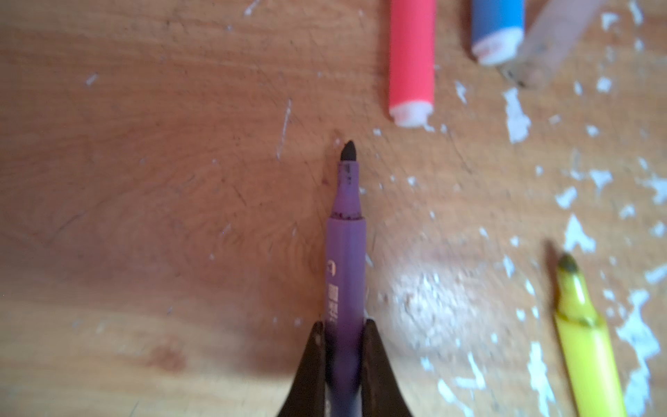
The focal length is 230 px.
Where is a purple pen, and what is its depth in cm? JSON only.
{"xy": [346, 223], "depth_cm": 8.2}
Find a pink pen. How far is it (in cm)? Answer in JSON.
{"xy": [413, 97], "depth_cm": 8.0}
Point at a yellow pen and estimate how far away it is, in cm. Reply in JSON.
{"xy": [580, 323], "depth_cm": 9.4}
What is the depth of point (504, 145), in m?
0.10
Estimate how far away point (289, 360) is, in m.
0.10
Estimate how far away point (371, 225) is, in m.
0.10
